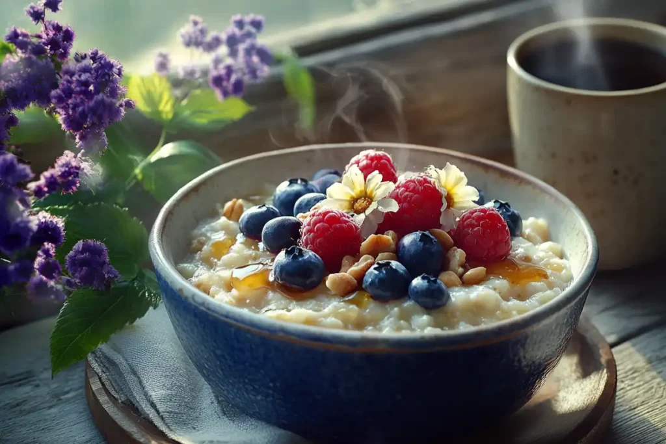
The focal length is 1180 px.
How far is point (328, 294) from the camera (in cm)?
40.8
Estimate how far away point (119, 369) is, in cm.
44.1
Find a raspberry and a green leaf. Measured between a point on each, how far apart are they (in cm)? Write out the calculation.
Raspberry: at (414, 206), depth ≈ 42.4 cm
Green leaf: at (95, 320), depth ≈ 43.8 cm
Difference in the image plane ≈ 12.4 cm
Depth difference = 43.8 − 42.4 = 1.4 cm
Straight-line distance = √(difference in the image plane² + depth difference²) = √(12.4² + 1.4²) = 12.5 cm
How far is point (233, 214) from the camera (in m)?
0.461
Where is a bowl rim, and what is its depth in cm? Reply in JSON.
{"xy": [358, 335], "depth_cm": 36.5}
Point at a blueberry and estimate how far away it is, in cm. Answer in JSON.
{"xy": [298, 268], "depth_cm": 40.4}
